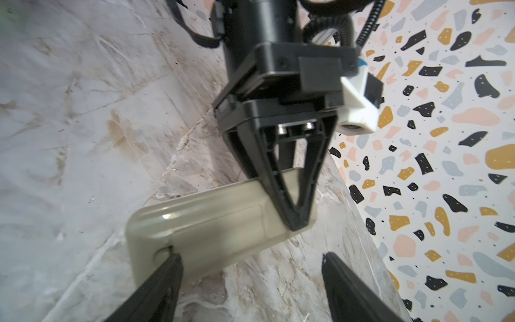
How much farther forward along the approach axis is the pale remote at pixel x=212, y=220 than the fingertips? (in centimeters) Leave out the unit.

1.8

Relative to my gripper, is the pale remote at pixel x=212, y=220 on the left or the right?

left

